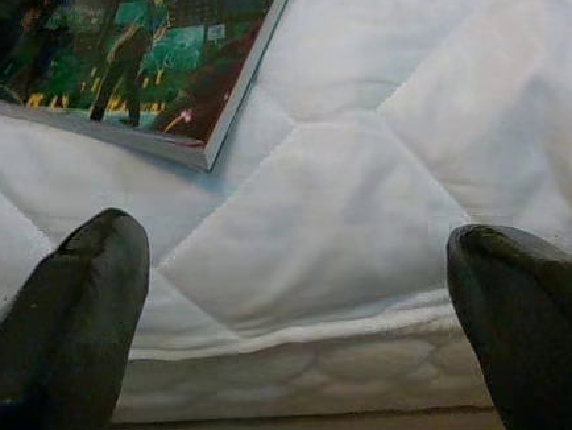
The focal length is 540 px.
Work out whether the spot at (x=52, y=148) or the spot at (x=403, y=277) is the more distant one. the spot at (x=403, y=277)
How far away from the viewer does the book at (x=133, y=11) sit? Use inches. roughly 9.2 inches
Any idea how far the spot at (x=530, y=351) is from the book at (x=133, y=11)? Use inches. roughly 8.6 inches
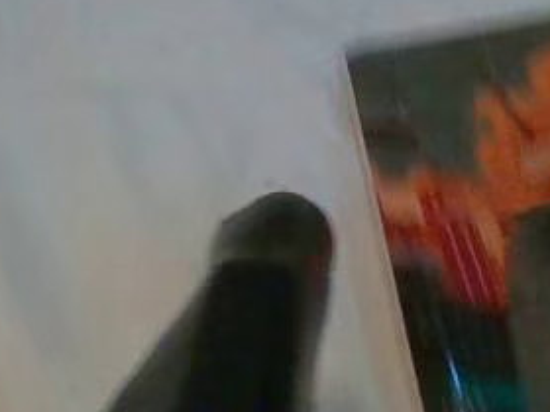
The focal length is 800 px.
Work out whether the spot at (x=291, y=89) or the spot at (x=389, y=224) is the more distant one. the spot at (x=291, y=89)
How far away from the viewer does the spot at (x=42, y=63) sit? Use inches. roughly 10.0 inches
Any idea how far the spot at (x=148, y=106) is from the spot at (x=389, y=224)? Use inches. roughly 3.3 inches
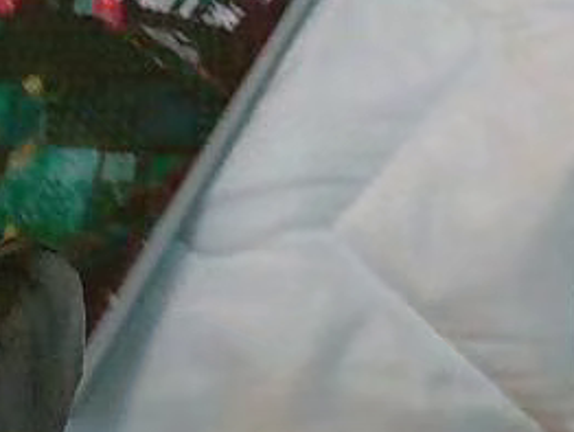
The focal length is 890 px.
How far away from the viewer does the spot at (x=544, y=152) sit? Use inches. roughly 10.0 inches
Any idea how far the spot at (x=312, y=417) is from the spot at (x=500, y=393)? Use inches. roughly 2.1 inches
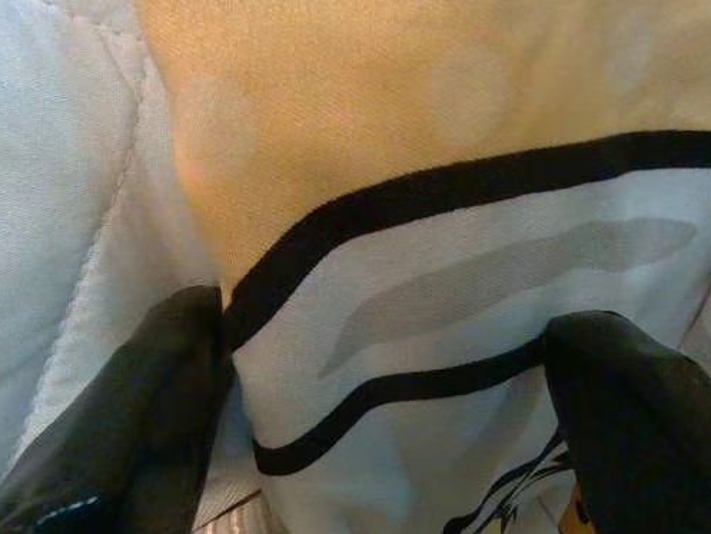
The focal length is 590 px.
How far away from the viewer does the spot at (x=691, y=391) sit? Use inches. roughly 2.8 inches
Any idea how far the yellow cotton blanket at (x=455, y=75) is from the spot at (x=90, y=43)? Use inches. roughly 1.9 inches
